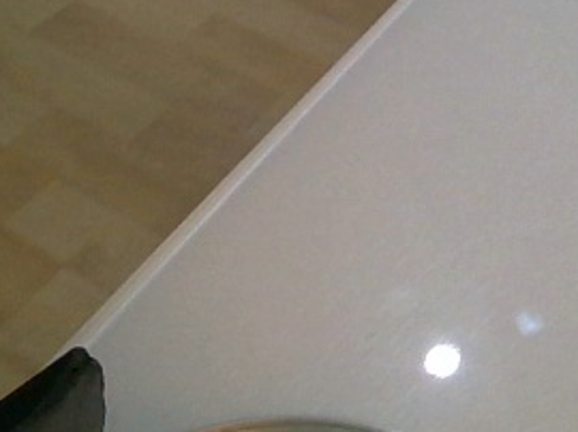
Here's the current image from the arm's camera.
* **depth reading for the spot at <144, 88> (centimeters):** 154
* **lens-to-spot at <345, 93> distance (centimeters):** 46
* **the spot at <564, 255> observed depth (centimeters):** 39
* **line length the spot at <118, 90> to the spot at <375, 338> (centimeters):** 126
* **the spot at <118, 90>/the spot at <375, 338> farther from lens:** spot at <118, 90>
